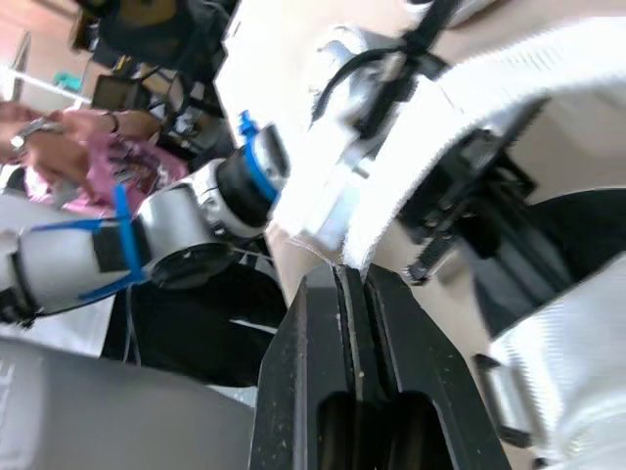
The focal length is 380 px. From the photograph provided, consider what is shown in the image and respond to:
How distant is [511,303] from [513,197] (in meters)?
0.041

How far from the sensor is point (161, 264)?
27.6cm

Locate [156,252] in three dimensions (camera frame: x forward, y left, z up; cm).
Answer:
(27.3, 11.2, -1.0)

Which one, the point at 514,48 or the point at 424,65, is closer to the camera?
the point at 514,48

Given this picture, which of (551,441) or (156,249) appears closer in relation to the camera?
(551,441)

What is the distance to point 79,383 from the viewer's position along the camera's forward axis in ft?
0.808

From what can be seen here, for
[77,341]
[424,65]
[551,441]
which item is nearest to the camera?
[551,441]

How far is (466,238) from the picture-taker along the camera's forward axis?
0.157 meters

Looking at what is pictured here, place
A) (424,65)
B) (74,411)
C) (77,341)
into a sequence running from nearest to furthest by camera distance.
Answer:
(424,65) → (74,411) → (77,341)

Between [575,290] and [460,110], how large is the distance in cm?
9.1

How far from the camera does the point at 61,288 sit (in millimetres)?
267

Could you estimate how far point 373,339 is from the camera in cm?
6.6

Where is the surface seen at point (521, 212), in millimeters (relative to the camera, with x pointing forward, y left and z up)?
(144, -79, 9)

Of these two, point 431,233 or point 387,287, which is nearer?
point 387,287

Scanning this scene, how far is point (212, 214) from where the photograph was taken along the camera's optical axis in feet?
0.877

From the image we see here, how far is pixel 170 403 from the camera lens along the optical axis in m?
0.272

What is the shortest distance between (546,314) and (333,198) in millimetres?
80

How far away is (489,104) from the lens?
2.49 inches

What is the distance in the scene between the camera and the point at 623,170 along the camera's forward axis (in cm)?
16.3

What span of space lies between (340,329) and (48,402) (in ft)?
0.809

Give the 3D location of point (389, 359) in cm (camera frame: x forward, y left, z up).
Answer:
(6.2, -1.2, -2.0)

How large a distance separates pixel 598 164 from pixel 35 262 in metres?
0.338

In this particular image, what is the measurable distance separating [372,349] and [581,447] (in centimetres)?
8.5
